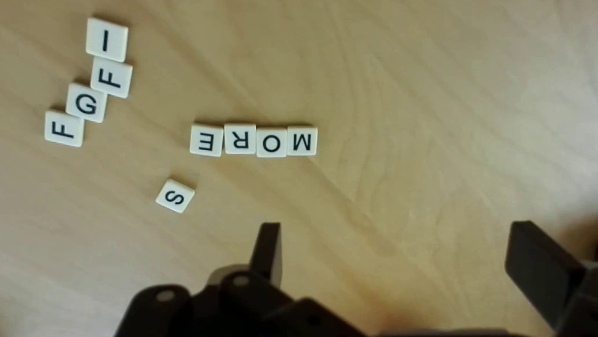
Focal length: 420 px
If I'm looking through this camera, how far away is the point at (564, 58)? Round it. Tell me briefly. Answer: The depth of the point at (564, 58) is 10 inches.
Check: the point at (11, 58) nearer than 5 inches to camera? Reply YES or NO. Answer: NO
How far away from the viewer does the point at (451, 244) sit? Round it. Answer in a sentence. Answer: From the look of it, the point at (451, 244) is 13 inches from the camera.
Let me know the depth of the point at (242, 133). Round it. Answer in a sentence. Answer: The distance between the lens and the point at (242, 133) is 10 inches.
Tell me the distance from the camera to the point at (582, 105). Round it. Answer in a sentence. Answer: Measured from the camera, the point at (582, 105) is 11 inches away.
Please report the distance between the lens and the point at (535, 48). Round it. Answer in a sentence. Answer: Seen from the camera, the point at (535, 48) lies at a depth of 10 inches.
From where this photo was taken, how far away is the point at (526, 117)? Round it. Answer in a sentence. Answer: Along the camera's viewing axis, the point at (526, 117) is 11 inches out.
